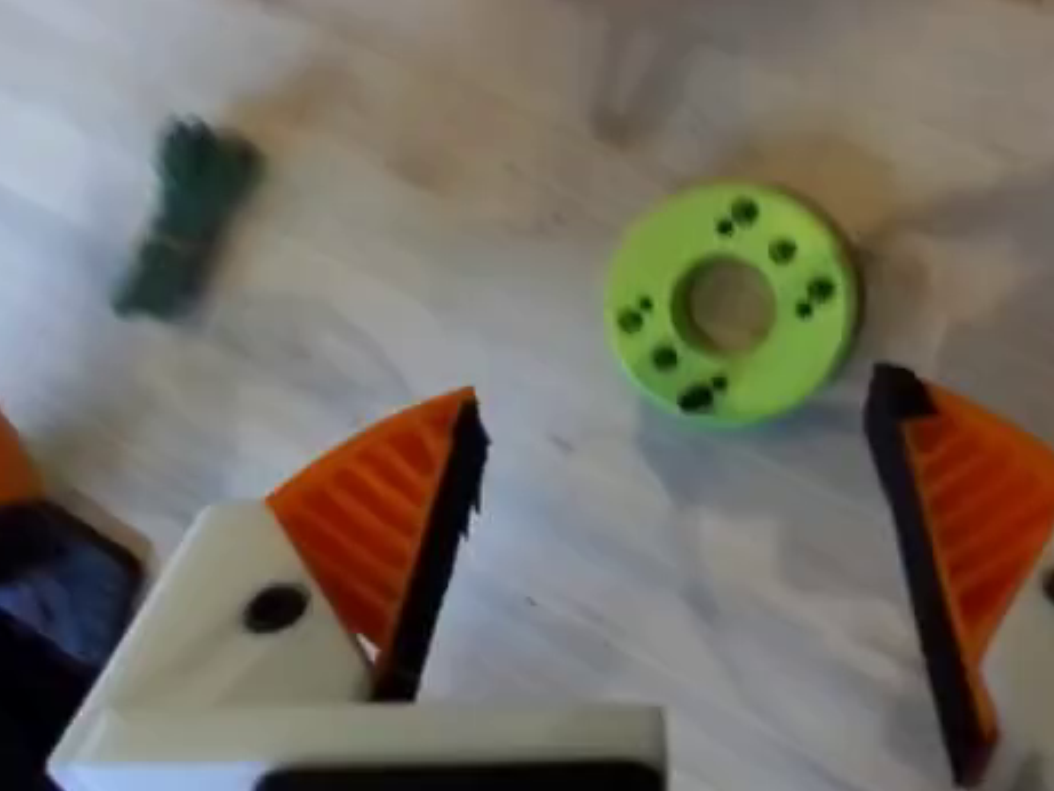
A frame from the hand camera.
How broad is the green disc? Measure in mm.
~91 mm.
How far back from the lens is the green disc? Measure in mm.
~298 mm.
